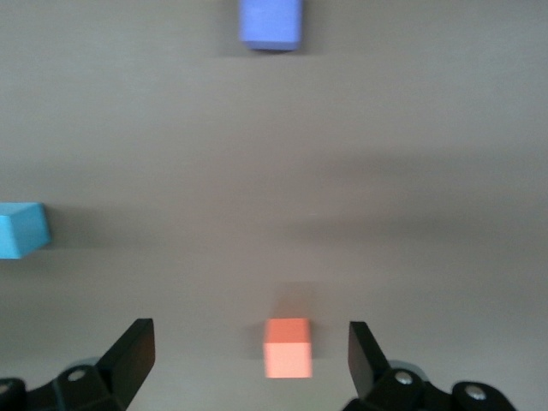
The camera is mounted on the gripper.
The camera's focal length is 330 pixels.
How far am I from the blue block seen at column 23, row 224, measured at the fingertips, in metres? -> 0.436 metres
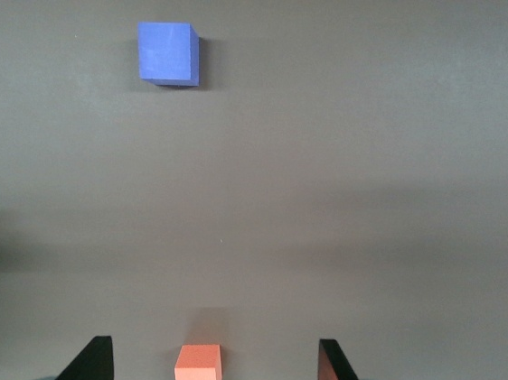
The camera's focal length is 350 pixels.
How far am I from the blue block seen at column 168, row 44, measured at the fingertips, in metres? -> 0.349 metres
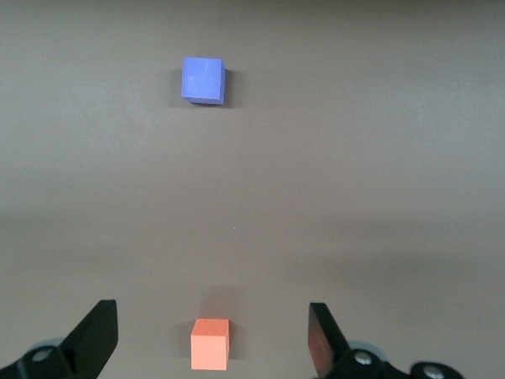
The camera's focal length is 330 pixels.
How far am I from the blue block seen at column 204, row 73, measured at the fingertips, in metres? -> 0.408 metres
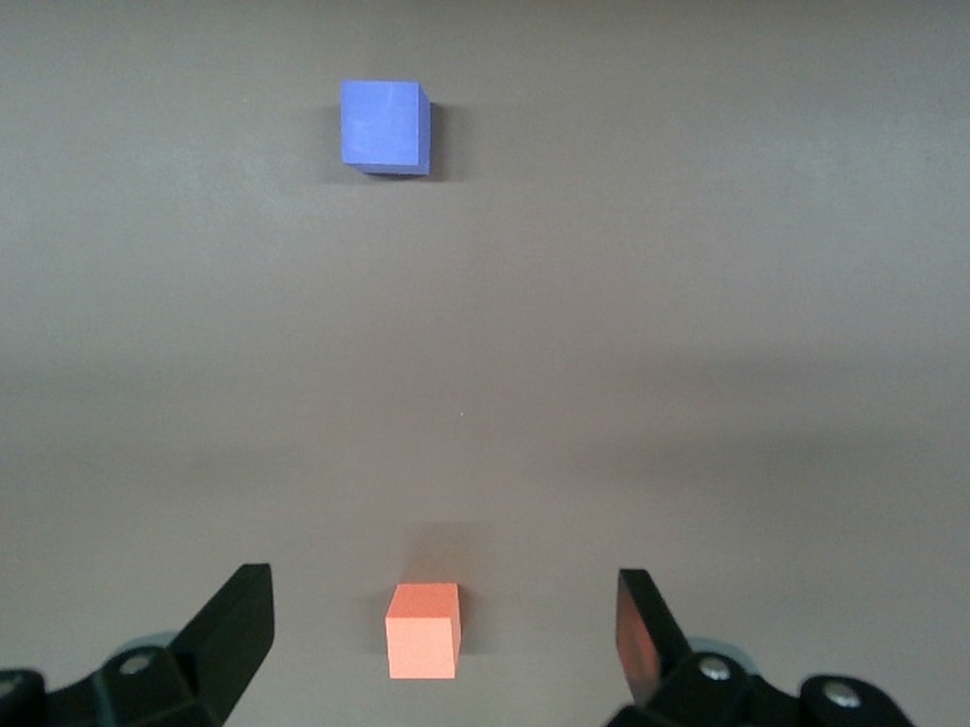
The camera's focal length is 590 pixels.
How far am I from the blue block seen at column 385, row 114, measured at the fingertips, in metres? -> 0.379 metres
